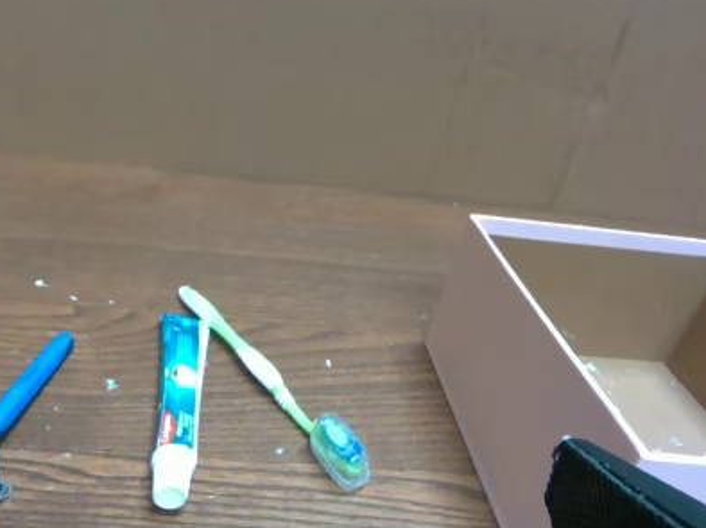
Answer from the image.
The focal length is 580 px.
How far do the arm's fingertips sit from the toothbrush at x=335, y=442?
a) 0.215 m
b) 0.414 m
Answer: a)
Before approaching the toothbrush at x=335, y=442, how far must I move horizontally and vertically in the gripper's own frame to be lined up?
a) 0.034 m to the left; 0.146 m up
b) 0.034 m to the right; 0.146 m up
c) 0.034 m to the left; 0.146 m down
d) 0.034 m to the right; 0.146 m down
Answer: d)
